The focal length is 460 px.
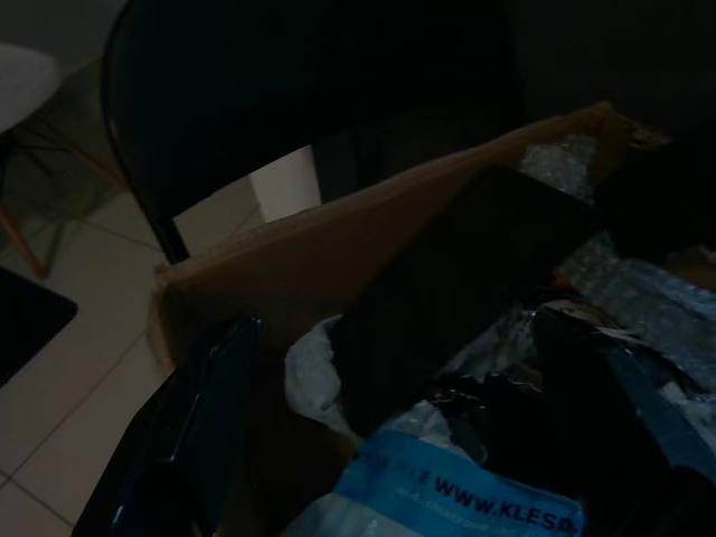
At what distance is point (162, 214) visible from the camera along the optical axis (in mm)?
434

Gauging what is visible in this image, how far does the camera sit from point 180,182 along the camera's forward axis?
434mm

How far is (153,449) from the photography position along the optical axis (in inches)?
2.67

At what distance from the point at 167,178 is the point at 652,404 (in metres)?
0.436

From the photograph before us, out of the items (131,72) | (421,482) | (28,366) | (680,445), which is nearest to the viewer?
(680,445)

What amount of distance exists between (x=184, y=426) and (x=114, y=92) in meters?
0.422

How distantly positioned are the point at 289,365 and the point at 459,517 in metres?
0.184

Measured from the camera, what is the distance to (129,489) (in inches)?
2.48

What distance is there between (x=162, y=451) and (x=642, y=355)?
33.3 cm

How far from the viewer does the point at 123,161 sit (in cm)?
41.8

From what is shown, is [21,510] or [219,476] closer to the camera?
[219,476]

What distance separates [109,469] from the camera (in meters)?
0.070

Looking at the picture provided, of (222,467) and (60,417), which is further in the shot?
(60,417)

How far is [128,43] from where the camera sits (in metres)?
0.394

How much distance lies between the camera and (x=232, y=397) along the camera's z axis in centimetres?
8.6

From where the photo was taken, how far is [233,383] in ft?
0.288

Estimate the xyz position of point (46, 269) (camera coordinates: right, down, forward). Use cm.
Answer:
(-81.5, -0.3, 117.5)

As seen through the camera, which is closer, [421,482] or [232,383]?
[232,383]

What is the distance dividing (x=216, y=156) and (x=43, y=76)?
0.891 m

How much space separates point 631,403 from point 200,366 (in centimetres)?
7.3

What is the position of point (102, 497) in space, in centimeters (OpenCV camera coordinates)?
(-3.7, 3.2, 6.4)

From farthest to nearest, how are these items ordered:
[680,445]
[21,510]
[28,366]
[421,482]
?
[28,366], [21,510], [421,482], [680,445]

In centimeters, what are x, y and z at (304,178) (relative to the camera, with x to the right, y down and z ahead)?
(-9.8, -15.3, 77.0)
